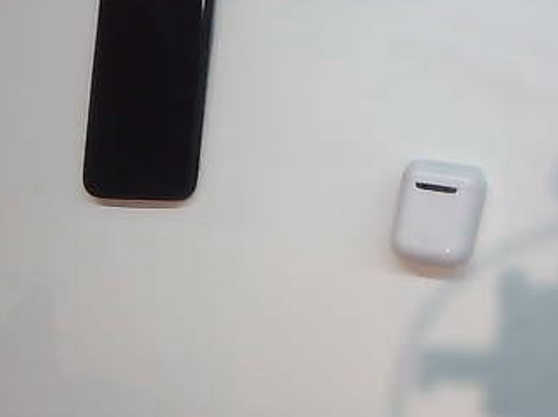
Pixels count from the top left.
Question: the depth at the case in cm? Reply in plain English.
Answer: Looking through the camera, the case is about 40.1 cm away.

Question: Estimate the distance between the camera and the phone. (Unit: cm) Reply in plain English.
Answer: The distance between the lens and the phone is 49.1 cm.

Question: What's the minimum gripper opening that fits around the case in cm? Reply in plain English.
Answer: Measured across, the case comes to 4.4 cm.

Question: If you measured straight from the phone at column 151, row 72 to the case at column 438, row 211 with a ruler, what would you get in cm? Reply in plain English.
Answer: A string stretched from the phone to the case would measure 21.0 cm.

